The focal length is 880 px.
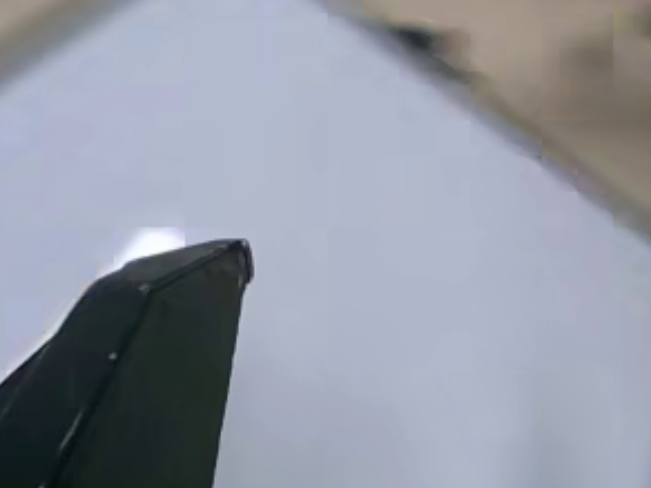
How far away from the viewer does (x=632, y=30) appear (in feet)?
1.514

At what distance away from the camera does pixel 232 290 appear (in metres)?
0.102

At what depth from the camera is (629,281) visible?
26.9 centimetres

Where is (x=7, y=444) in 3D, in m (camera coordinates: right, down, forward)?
(-0.022, 0.014, 0.066)

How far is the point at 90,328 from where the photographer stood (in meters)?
0.075

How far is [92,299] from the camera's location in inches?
3.13

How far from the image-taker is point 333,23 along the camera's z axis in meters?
0.280

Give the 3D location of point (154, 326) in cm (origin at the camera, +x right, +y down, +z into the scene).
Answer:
(-1.4, 0.7, 7.7)

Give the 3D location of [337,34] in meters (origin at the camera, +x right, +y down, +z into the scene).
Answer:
(0.004, -0.066, 0.278)

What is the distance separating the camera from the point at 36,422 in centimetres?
6.7

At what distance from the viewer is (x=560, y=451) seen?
0.710ft

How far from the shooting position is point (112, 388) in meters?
0.069
